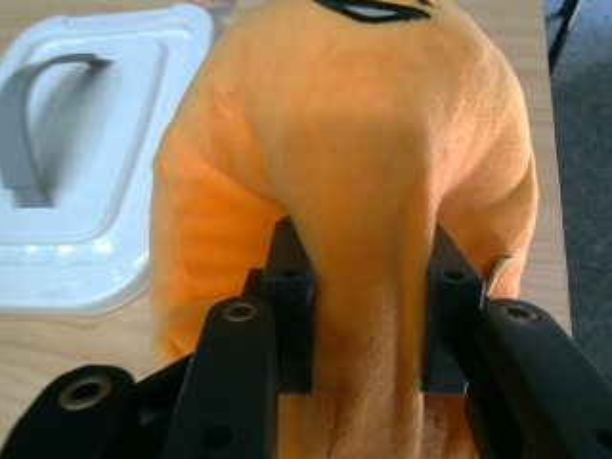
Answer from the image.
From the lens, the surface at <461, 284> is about 7.6 centimeters away.
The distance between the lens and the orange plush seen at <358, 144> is 8.7 centimeters.
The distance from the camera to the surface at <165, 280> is 12.3 centimeters.
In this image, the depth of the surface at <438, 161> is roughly 9.0 centimeters.
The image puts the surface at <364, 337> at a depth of 8.2 centimeters.
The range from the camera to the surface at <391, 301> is 8.3 centimeters.
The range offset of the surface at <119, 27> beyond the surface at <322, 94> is 23.2 centimeters.
